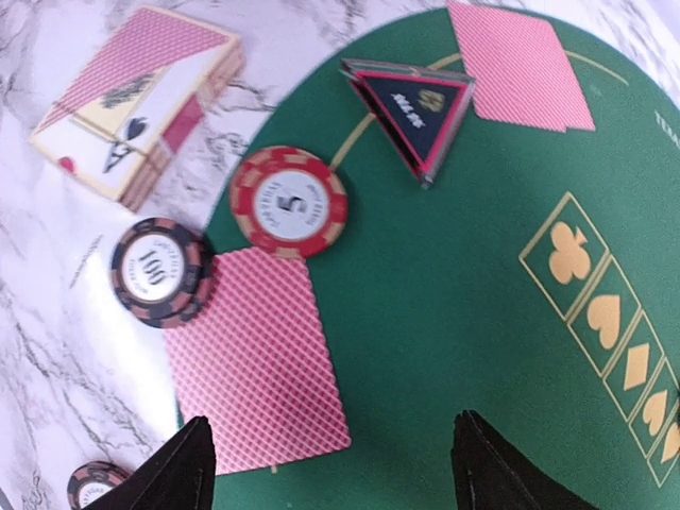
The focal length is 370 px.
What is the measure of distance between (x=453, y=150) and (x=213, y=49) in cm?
11.9

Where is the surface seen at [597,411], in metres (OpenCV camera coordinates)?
(0.147, 0.088, 0.152)

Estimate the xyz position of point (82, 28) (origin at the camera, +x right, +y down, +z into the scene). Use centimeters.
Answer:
(-14.8, -13.3, 15.4)

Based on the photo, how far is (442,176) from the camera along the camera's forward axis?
0.524ft

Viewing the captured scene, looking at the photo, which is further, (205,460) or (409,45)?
(409,45)

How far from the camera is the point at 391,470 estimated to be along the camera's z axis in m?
0.136

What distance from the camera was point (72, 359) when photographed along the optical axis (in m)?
0.128

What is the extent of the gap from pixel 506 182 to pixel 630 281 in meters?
0.106

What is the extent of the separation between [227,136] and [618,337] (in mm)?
232

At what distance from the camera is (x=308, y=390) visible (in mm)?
138

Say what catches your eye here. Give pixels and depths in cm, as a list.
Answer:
- single card (256, 362): 13.7 cm
- card box (139, 96): 13.0 cm

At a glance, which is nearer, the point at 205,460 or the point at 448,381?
the point at 205,460

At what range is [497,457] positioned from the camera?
6.7cm

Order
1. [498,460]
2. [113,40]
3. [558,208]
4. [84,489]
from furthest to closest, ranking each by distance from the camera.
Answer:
[558,208] → [113,40] → [84,489] → [498,460]

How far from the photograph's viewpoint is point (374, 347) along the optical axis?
5.67 inches

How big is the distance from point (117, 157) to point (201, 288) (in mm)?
63

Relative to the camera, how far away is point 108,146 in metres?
0.125

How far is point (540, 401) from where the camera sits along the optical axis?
0.488 ft
